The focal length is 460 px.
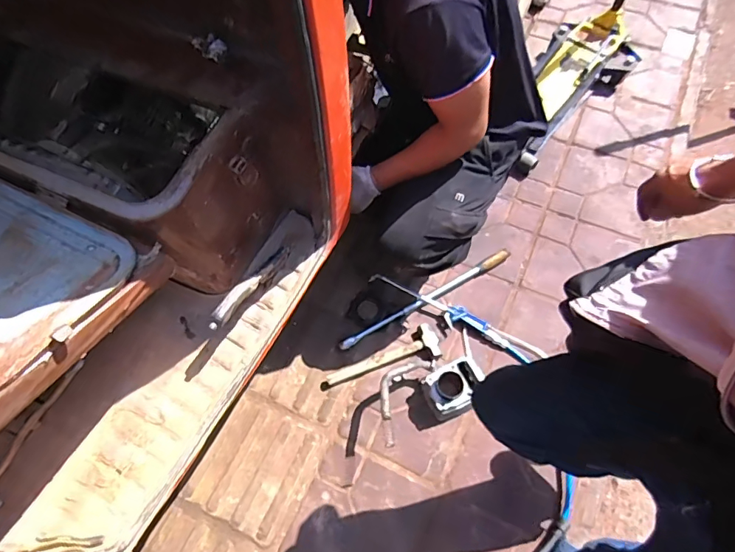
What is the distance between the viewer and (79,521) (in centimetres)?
79.1

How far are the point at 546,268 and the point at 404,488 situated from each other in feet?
2.47

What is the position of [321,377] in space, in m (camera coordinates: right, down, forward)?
(-0.128, 0.281, 1.281)

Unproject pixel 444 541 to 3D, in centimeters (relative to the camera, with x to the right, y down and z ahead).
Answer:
(18.3, 63.1, 110.0)

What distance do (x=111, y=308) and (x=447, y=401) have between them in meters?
0.80

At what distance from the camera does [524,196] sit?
5.008ft

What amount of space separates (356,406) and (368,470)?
0.545ft

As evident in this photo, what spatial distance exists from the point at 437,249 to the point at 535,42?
1270mm

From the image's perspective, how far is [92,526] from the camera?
78.4 centimetres

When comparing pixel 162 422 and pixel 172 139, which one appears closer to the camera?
pixel 162 422

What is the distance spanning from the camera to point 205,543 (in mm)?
1118

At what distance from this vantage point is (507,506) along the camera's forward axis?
3.666 feet

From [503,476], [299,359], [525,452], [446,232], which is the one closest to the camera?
[525,452]

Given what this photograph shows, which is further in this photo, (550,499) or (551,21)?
(551,21)

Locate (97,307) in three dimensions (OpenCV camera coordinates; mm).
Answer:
(-365, 42, 625)

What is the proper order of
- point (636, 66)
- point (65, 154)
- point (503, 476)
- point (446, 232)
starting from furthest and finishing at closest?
point (636, 66) → point (503, 476) → point (446, 232) → point (65, 154)

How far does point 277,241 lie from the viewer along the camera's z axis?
98.9 centimetres

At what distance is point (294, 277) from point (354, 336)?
41.3 centimetres

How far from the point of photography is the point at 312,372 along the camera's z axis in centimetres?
129.0

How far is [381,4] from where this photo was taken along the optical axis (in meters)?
0.78

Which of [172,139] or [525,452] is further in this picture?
[172,139]

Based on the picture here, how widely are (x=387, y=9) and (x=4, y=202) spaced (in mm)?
693

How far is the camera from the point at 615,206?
1.50 m
